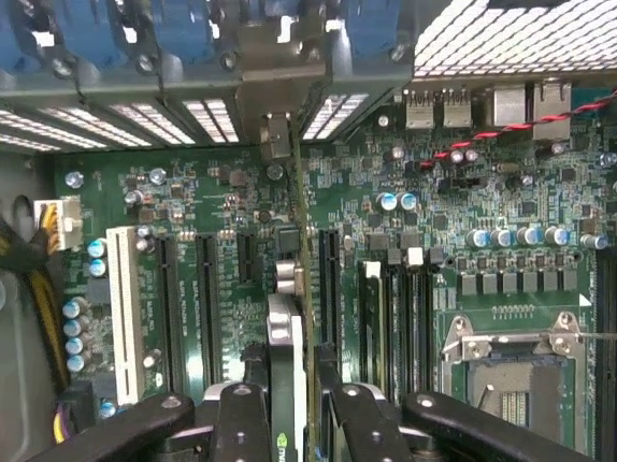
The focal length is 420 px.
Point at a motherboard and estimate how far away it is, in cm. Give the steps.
Pixel: (450, 264)
Edges: (64, 253), (596, 284)
Span in pixels = sqrt((596 - 64)^2 + (284 - 253)^2) = 533 px
Actual span: about 27.7 cm
Distance = focal length * actual span / span in pixels = 420 * 27.7 / 533 = 21.8 cm
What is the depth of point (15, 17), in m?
0.09
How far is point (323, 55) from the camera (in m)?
0.10
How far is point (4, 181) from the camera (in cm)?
18.3
